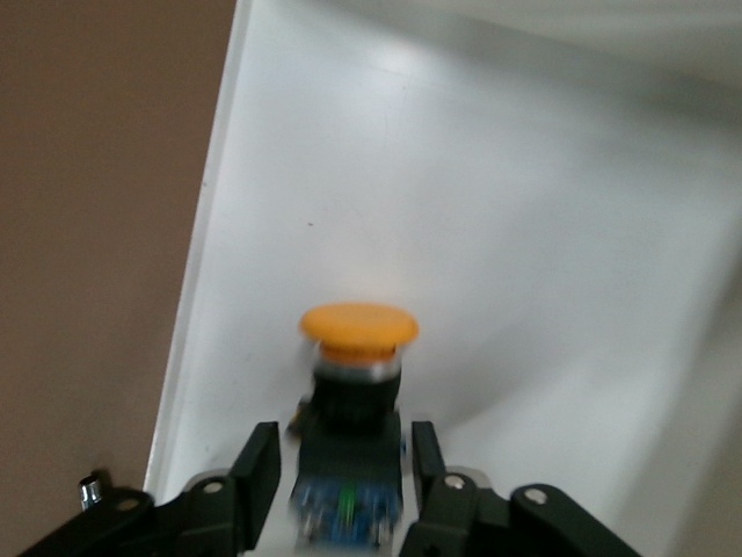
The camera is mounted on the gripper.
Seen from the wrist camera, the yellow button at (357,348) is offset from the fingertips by 5 millimeters right.
